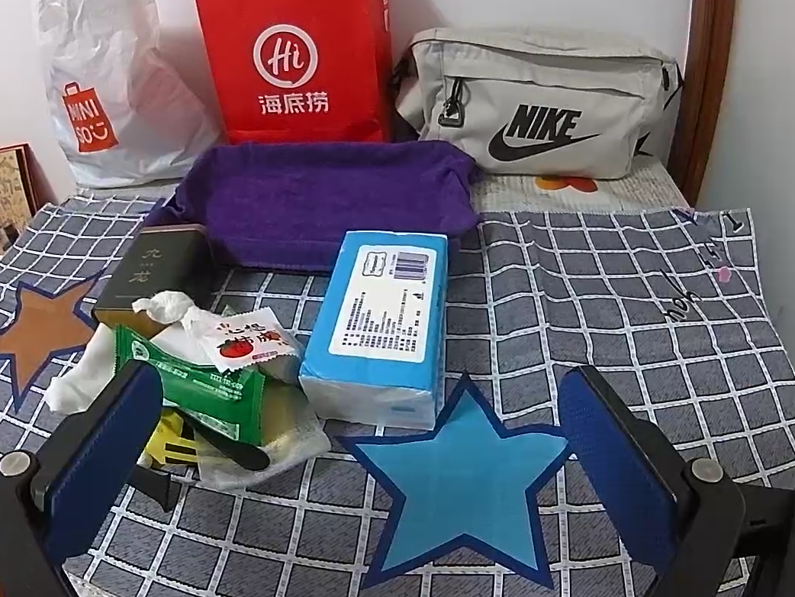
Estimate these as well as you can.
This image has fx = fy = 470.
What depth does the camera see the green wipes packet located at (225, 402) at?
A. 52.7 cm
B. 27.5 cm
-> B
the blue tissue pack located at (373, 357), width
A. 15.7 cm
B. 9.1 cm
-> B
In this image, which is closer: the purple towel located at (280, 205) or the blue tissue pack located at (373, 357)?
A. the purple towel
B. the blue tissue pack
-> B
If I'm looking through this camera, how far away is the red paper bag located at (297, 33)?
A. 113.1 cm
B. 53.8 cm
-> B
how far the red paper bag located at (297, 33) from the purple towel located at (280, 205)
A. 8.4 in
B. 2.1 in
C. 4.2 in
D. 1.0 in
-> A
